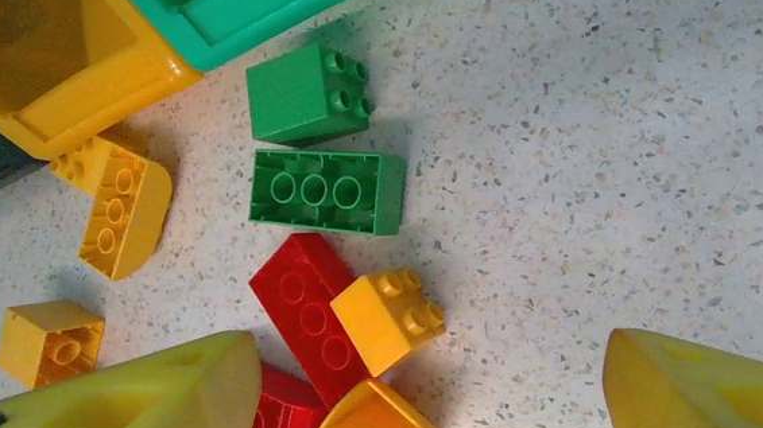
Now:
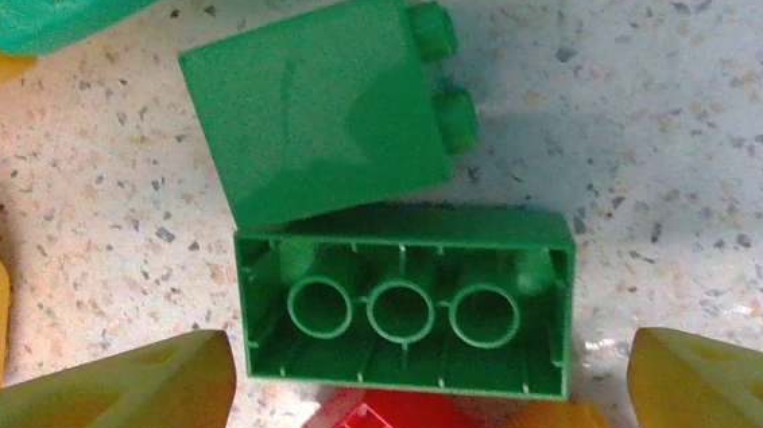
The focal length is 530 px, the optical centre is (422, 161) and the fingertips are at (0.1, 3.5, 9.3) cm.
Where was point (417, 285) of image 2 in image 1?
[321, 176]
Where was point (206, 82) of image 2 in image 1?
[252, 80]
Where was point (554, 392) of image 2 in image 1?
[370, 231]
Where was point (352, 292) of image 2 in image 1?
[296, 180]
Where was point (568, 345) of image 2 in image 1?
[378, 205]
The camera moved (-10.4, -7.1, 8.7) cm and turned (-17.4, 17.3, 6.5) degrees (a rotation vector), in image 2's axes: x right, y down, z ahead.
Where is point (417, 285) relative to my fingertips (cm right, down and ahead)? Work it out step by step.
In image 1: (321, 176)
Lens distortion: small
With the camera's turn undone = (321, 176) rotated by (17.4, -17.3, -6.5) degrees = (123, 26)
Shift in x = 123 - 417 = -294 px
Pixels from centre = 123 - 422 = -299 px
Depth = (focal length · move right - pixels from centre · move ahead) / shift = (530 · (-10.4) - (-299) · 8.7) / (-294) = (-5512 - (-2601.3)) / (-294) = -2910.7 / (-294) = 9.9 cm
Right of the camera = (x - centre x) · depth / focal length = (417 - 422) · 9.9 / 530 = -0.1 cm
Down from the camera = (y - centre y) · depth / focal length = (285 - 161) · 9.9 / 530 = 2.3 cm
From the fingertips = (right, down, depth) - fingertips = (-0.1, 2.3, 9.9) - (0.1, 3.5, 9.3) = (-0.2, -1.2, 0.6) cm
Between the fingers? maybe
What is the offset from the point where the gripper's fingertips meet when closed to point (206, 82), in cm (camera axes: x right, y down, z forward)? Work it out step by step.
In image 1: (252, 80)
Lens distortion: small
With the camera's turn undone = (252, 80) rotated by (17.4, -17.3, -6.5) degrees = (-5, -94)
Shift in x = -5 - 206 = -211 px
Pixels from centre = -5 - 422 = -427 px
Depth = (focal length · move right - pixels from centre · move ahead) / shift = (530 · (-10.4) - (-427) · 8.7) / (-211) = (-5512 - (-3714.9)) / (-211) = -1797.1 / (-211) = 8.5 cm
Right of the camera = (x - centre x) · depth / focal length = (206 - 422) · 8.5 / 530 = -3.5 cm
Down from the camera = (y - centre y) · depth / focal length = (82 - 161) · 8.5 / 530 = -1.3 cm
From the fingertips = (right, down, depth) - fingertips = (-3.5, -1.3, 8.5) - (0.1, 3.5, 9.3) = (-3.6, -4.8, -0.8) cm
Between the fingers? no
